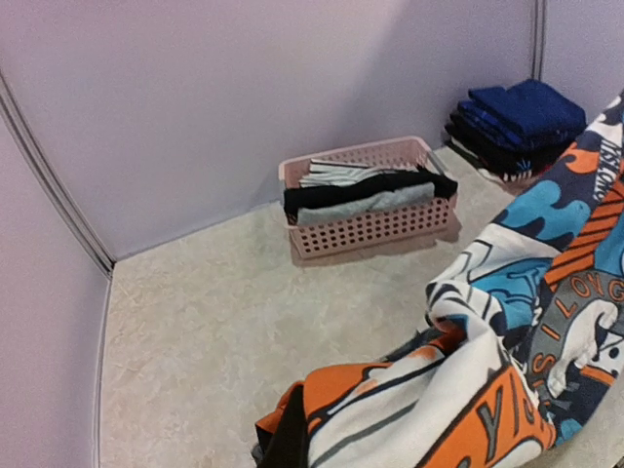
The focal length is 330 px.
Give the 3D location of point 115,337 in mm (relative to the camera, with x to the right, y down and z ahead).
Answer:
(-346, 194, 501)

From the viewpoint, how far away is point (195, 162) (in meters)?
0.619

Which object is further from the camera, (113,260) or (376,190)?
(113,260)

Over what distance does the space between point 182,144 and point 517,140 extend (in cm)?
63.6

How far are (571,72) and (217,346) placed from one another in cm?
99.2

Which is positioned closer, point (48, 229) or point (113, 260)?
point (48, 229)

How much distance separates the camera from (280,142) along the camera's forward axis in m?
0.650

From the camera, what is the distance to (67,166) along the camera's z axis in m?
0.527

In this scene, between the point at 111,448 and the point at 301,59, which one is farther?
the point at 301,59

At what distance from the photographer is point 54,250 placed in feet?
1.636

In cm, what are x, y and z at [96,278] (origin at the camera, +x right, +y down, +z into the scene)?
(-47.2, 10.9, 62.5)

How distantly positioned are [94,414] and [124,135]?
500 mm

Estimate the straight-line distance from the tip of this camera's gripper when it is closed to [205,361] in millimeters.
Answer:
411

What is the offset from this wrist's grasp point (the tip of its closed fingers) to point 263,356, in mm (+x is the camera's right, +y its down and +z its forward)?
(-65, 126, 347)

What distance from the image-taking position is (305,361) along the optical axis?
1.392ft

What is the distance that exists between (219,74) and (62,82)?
294 millimetres

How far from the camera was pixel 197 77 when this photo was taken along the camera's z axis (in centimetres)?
52.2

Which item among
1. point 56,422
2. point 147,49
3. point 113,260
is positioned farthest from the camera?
point 113,260

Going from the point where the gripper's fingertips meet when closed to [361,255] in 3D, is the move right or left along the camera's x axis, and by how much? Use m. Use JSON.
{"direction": "right", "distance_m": 0.085}

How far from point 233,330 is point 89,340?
308mm

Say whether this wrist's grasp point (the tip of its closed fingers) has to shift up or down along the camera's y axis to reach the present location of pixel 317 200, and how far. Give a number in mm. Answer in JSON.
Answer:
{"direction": "up", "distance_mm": 95}

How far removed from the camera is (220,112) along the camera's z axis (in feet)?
1.890

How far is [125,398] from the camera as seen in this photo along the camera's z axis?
41.1cm

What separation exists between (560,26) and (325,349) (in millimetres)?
914

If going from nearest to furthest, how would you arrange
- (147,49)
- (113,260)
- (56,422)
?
1. (56,422)
2. (147,49)
3. (113,260)

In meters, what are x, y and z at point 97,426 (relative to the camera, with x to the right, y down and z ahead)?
(-0.340, 0.316, 0.391)

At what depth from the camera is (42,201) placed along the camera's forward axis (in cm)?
49.9
